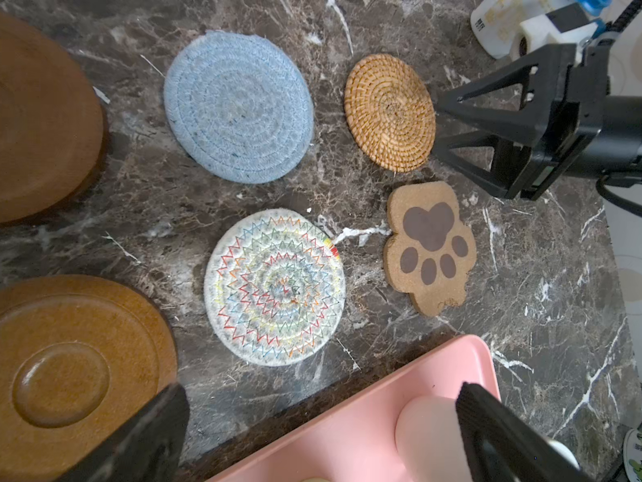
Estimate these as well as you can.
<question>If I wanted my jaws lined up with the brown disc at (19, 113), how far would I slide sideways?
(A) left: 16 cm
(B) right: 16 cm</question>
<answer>(A)</answer>
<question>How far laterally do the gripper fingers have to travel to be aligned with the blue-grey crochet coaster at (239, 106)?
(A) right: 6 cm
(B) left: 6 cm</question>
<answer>(B)</answer>
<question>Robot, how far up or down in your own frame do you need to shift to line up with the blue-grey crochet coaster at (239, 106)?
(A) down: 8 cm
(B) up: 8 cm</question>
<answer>(B)</answer>
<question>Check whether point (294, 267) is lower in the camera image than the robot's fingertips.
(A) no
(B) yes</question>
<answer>(A)</answer>
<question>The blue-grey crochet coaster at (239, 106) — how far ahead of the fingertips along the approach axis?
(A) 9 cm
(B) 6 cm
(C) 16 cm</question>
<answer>(C)</answer>
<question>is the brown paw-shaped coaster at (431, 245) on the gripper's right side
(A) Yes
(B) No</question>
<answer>(A)</answer>
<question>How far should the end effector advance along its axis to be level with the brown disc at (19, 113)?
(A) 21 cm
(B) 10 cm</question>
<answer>(B)</answer>
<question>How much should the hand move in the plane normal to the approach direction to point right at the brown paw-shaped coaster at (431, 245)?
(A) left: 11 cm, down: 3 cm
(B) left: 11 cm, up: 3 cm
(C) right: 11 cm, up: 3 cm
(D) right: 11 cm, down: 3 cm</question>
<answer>(D)</answer>
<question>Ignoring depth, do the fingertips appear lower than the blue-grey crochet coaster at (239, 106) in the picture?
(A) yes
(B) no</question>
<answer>(A)</answer>
